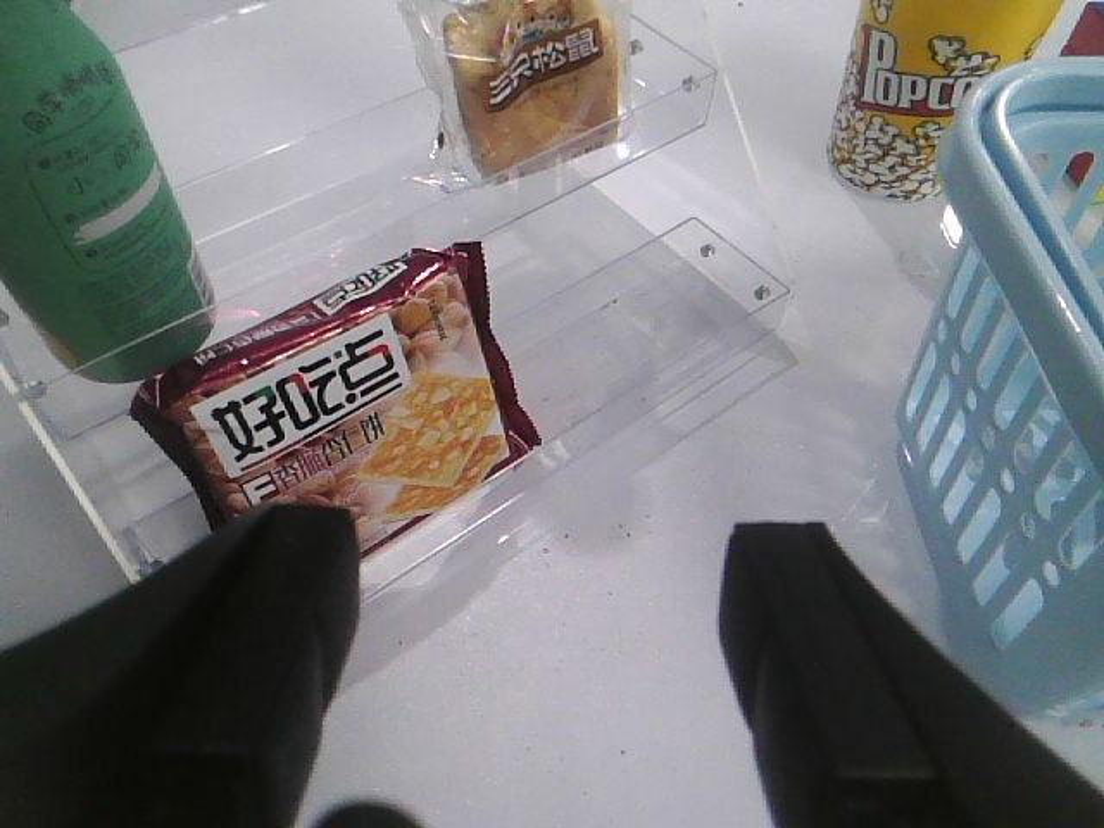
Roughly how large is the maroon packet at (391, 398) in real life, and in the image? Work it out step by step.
True size ≈ 13.6 cm
Opposite edges: (197, 493), (498, 347)
Apparent size = √((498 − 197)² + (493 − 347)²) = 335 px
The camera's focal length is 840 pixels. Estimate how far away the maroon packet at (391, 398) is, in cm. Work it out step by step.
Depth = focal length × true size / apparent size = 840 × 13.6 / 335 = 34.1 cm
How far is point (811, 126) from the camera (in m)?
0.619
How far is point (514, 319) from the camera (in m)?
0.500
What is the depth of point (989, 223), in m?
0.285
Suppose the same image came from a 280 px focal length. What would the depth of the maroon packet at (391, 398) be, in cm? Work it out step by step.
Depth = focal length × true size / apparent size = 280 × 13.6 / 335 = 11.4 cm
